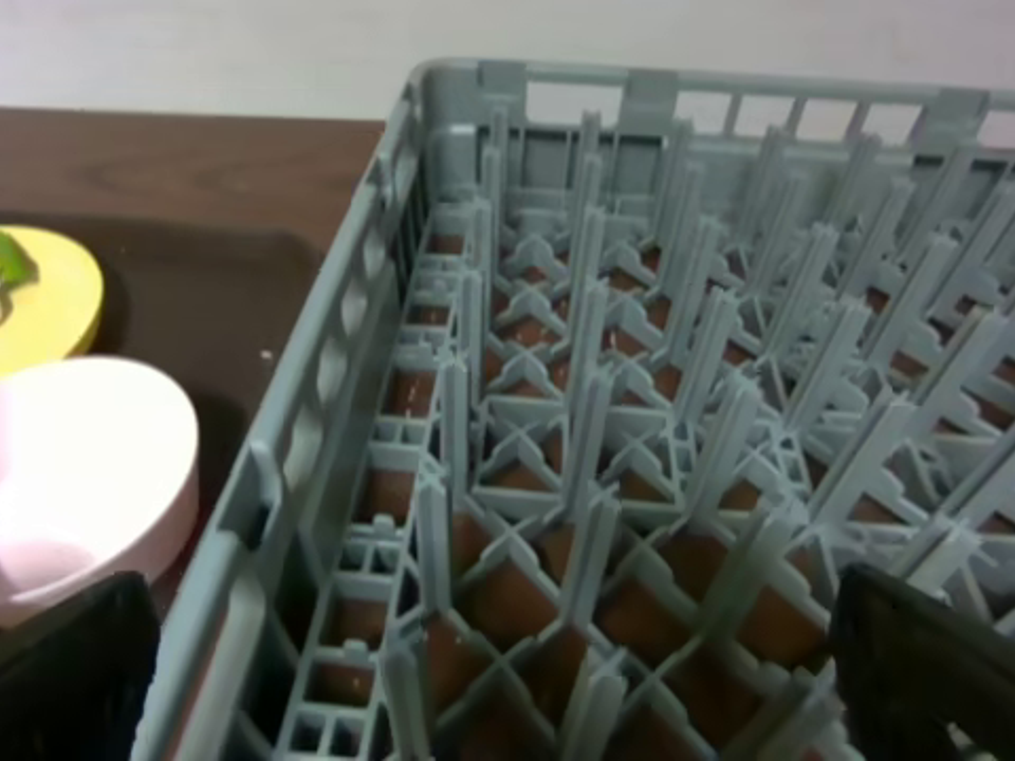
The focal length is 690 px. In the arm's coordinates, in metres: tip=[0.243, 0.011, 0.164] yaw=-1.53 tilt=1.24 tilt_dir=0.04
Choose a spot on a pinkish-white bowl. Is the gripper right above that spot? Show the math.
Pinkish-white bowl: at (32, 497)
Where the gripper would land: below the picture
Error right in the picture: about -0.199 m
Error up in the picture: about 0.134 m
Picture right, in the arm's axes = (cos(yaw), sin(yaw)) = (cos(-1.53), sin(-1.53)) = (0.041, -0.999)
Picture up, in the arm's axes = (-sin(yaw), cos(yaw)) = (0.999, 0.041)
Move = error right * picture right + error up * picture up = -0.199 * (0.041, -0.999) + 0.134 * (0.999, 0.041) = (0.126, 0.204) m
Target = tip + move = (0.243, 0.011) + (0.126, 0.204) = (0.369, 0.215) m
Distance to move = sqrt(0.126^2 + 0.204^2) = 0.240 m
Lined up (within 0.02 m)? 0.240 >= 0.02, so no
